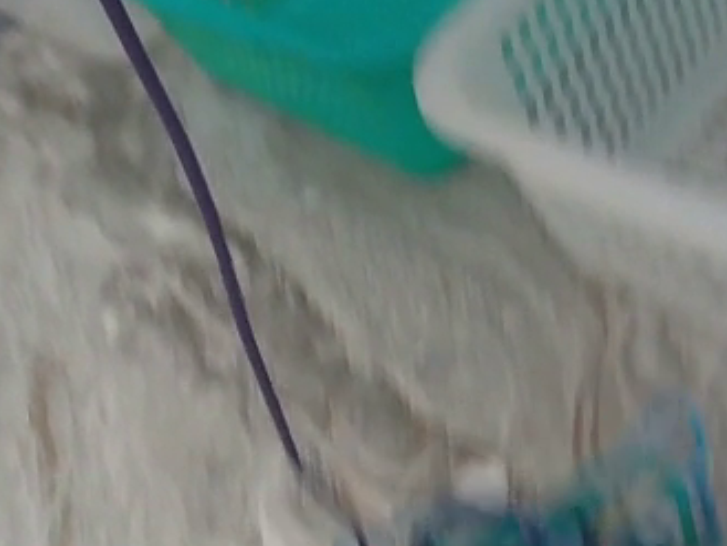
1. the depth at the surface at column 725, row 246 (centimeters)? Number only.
21.8
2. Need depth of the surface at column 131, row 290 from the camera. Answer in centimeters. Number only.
42.0
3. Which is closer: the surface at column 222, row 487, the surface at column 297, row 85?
surface at column 222, row 487
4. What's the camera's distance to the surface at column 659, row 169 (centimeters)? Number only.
36.7
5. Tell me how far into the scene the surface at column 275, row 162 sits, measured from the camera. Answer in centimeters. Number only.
45.2
